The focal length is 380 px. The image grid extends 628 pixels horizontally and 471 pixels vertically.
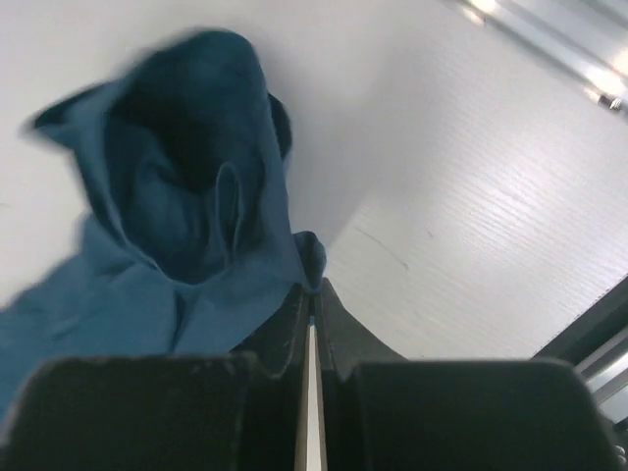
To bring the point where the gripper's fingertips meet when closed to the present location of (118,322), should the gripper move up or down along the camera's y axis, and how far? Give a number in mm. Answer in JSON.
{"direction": "down", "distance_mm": 49}

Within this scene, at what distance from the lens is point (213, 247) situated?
244mm

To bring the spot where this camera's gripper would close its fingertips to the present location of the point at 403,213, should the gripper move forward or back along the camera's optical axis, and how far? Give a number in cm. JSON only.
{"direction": "forward", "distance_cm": 9.3}

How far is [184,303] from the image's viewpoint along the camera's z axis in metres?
0.279

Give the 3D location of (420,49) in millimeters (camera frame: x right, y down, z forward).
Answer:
(58, -103, 209)

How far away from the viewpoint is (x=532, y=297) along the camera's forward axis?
0.801ft

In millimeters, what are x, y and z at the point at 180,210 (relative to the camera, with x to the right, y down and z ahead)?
(-83, -17, 239)

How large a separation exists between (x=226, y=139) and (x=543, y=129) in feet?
0.589

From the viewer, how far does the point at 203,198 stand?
0.800ft

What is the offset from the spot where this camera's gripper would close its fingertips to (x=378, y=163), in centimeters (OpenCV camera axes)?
(4.1, -6.3, 8.6)

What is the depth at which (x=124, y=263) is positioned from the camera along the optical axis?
0.285 m

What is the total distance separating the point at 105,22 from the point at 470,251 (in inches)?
10.89

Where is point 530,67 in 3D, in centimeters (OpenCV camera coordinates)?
(11.4, -9.0, 20.1)

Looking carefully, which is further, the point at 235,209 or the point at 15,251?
the point at 15,251

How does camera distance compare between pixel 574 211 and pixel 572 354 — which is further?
pixel 572 354

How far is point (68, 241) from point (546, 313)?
1.205 feet

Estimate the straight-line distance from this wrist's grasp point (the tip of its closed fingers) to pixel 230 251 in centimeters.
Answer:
10.3

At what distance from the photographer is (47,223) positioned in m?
0.320

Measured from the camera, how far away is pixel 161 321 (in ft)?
0.926

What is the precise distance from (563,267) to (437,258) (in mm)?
75

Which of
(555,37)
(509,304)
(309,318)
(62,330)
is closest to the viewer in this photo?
(309,318)

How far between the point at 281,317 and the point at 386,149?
0.159m

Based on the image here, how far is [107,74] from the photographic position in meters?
0.260

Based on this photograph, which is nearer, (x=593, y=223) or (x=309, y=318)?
(x=309, y=318)

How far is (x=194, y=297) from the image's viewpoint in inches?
10.62

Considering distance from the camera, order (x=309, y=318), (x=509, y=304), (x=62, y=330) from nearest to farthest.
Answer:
(x=309, y=318)
(x=509, y=304)
(x=62, y=330)

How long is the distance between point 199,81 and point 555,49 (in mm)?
192
